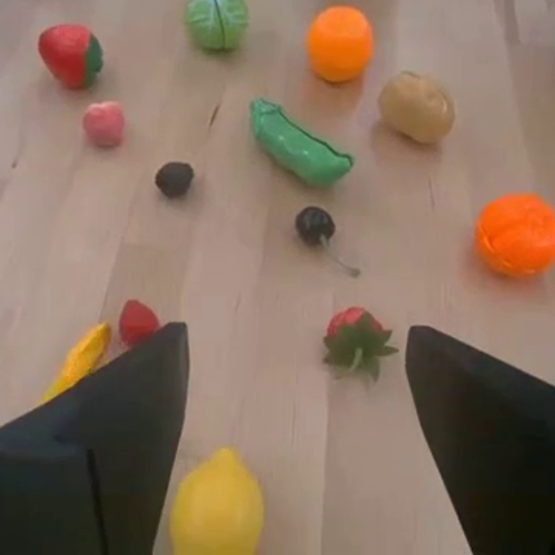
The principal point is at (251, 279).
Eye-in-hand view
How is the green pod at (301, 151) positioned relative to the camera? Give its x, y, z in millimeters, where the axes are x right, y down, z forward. (35, -82, 339)
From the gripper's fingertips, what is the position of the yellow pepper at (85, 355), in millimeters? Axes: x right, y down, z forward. (-102, 27, 169)
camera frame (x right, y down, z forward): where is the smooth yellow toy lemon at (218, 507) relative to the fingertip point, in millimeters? (-24, 82, 104)
